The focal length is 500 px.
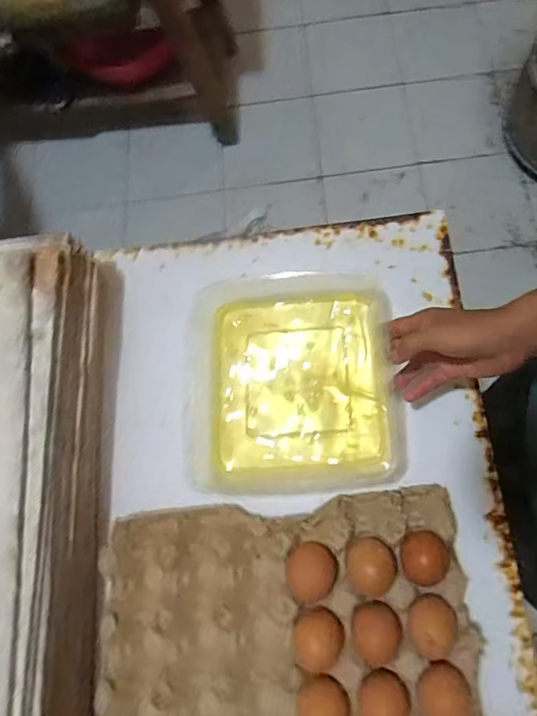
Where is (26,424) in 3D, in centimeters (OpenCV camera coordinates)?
(-20.5, 4.8, 49.8)

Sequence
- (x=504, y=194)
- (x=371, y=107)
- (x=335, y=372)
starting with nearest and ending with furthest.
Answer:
1. (x=335, y=372)
2. (x=504, y=194)
3. (x=371, y=107)

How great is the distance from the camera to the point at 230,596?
0.515 meters

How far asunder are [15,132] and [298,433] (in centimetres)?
144.2

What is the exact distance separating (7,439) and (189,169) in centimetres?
119.1

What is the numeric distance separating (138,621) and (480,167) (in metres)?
1.295

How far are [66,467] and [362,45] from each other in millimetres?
1485

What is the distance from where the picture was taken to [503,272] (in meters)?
1.297

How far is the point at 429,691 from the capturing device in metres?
0.461

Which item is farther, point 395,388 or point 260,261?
point 260,261

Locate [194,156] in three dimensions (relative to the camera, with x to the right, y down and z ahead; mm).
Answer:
(-227, -626, 1491)

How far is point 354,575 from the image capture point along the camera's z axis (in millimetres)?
475

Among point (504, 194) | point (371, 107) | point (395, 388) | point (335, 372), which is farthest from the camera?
point (371, 107)

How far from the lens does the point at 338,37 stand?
1.410 m

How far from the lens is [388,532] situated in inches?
19.25

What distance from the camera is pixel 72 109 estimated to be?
1413mm

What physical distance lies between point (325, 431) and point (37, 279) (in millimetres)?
322

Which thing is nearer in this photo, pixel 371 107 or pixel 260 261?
pixel 260 261

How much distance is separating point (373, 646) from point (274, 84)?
1.572 meters

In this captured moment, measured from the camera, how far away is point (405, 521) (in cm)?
49.2

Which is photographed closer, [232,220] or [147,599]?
[147,599]

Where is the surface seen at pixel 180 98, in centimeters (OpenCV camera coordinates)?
(-23.6, -69.9, 127.1)

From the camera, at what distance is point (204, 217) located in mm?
1508
